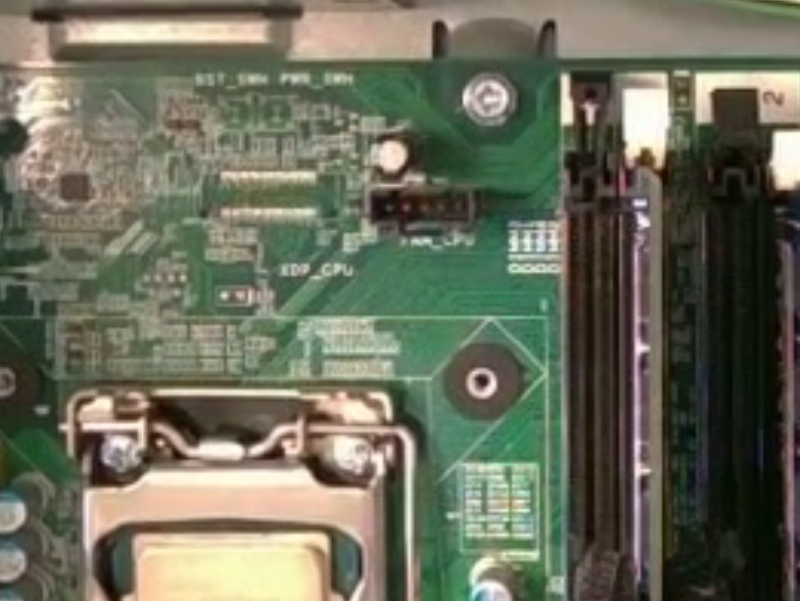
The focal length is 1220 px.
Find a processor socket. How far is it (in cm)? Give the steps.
Location: (234, 584)
Edges: (83, 598), (417, 581)
Size in the image = sqrt((417 - 83)^2 + (598 - 581)^2) = 334 px
Real size ≈ 5.0 cm
Distance from the camera = focal length * real size / size in the image = 1220 * 5.0 / 334 = 18.3 cm
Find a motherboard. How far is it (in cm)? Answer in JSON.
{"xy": [209, 210], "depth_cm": 18.8}
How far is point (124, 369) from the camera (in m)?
0.187
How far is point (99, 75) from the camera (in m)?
0.189
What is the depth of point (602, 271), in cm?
17.2
